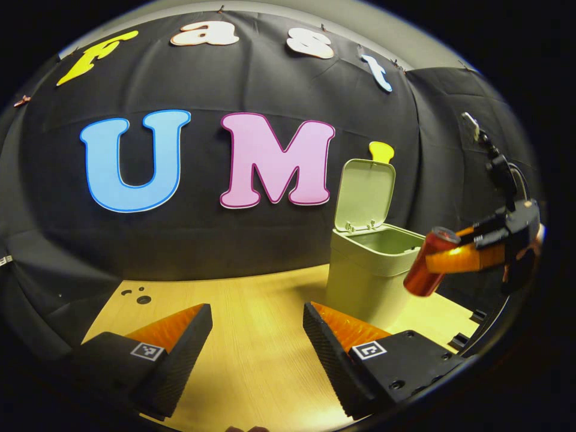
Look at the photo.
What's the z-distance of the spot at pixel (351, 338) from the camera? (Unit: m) The camera is 0.085 m from the spot at pixel (351, 338).
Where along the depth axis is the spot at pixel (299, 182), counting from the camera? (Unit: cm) I'd estimate 58.3 cm.
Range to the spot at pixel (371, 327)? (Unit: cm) I'd say 9.4 cm.
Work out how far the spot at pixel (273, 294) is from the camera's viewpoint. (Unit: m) The depth is 0.568 m.
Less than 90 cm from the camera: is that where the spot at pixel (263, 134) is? yes
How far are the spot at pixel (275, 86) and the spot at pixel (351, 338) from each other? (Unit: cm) About 64.8 cm, straight-line.
